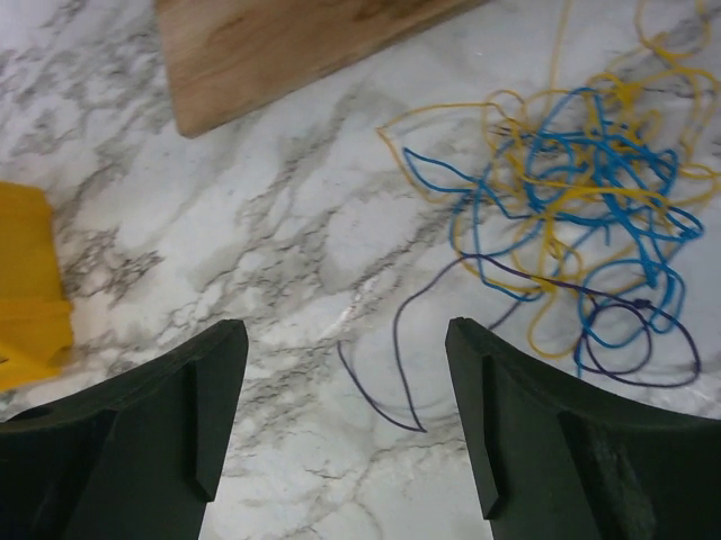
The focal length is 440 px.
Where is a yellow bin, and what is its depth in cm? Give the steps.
Location: (36, 332)
Opposite edges: (36, 189), (36, 379)
Apparent size = 379 - 189 = 190 px
Actual size ~ 16.7 cm
Depth = focal length * actual size / apparent size = 440 * 16.7 / 190 = 38.7 cm
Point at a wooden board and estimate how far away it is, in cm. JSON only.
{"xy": [237, 53], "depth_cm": 30.6}
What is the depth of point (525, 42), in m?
0.247
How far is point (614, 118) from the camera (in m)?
0.230
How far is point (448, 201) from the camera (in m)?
0.262
